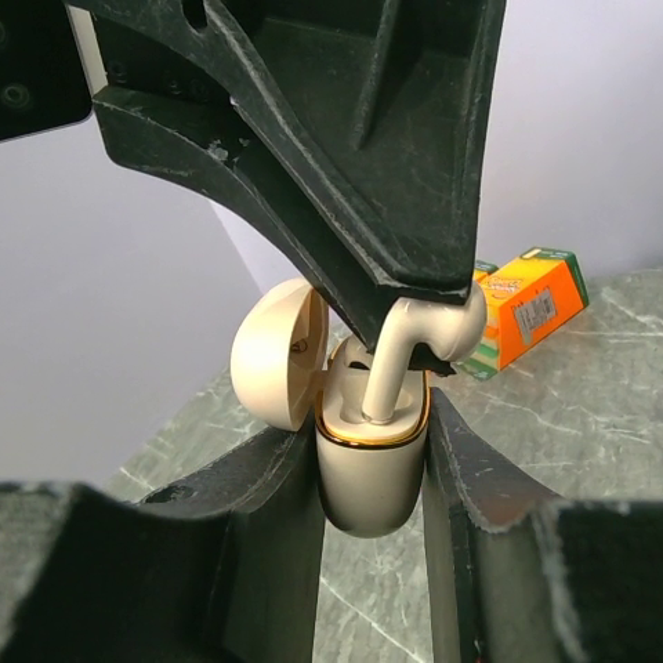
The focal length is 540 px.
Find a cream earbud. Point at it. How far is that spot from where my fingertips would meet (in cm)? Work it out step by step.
Where the fingertips would meet: at (380, 399), depth ~ 14.9 cm
Cream earbud: at (450, 330), depth ~ 9.1 cm
Ahead = object depth - fingertip depth = 9.1 - 14.9 = -5.8 cm
Right of the fingertips ~ 1.4 cm
Down from the fingertips ~ -1.8 cm
Total distance = sqrt(ahead**2 + right**2 + down**2) = sqrt((-5.8)**2 + 1.4**2 + (-1.8)**2) = 6.2 cm
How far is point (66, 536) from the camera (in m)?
0.035
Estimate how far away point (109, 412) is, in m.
0.749
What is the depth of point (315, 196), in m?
0.101
